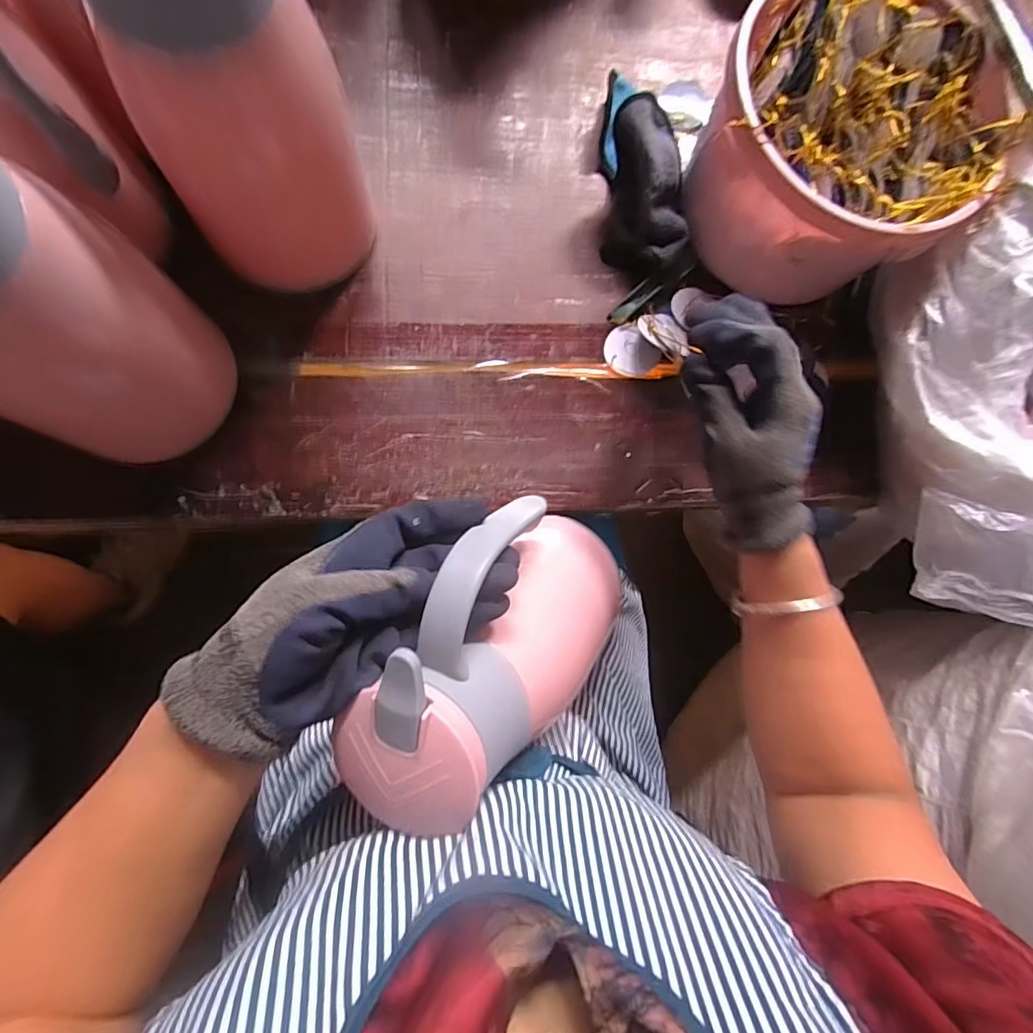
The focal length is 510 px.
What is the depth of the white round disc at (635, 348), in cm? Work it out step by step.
Opposite edges: (610, 331), (649, 374)
True span ≈ 5.4 cm
Span in pixels = √((649 - 610)² + (374 - 331)²) = 58 px
Depth = focal length · true span / span in pixels = 510 · 5.4 / 58 = 47.5 cm
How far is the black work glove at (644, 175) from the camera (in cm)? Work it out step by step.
Opposite edges: (641, 89), (644, 279)
True span ≈ 17.1 cm
Span in pixels = √((644 - 641)² + (279 - 89)²) = 190 px
Depth = focal length · true span / span in pixels = 510 · 17.1 / 190 = 45.9 cm
